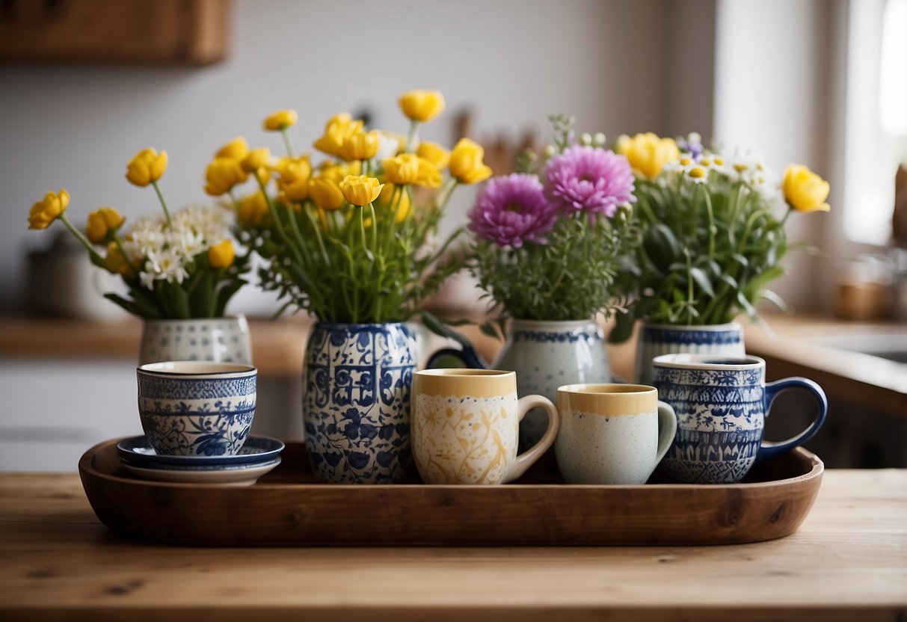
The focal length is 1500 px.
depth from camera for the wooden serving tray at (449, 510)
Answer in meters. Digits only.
1.080

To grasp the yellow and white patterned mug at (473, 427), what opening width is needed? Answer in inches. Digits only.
4.1

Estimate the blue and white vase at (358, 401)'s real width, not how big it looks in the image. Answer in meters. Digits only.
0.081

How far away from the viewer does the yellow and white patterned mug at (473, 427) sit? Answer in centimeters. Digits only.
110.2

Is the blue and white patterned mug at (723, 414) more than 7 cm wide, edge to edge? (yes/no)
yes

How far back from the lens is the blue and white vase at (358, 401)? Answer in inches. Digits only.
45.3

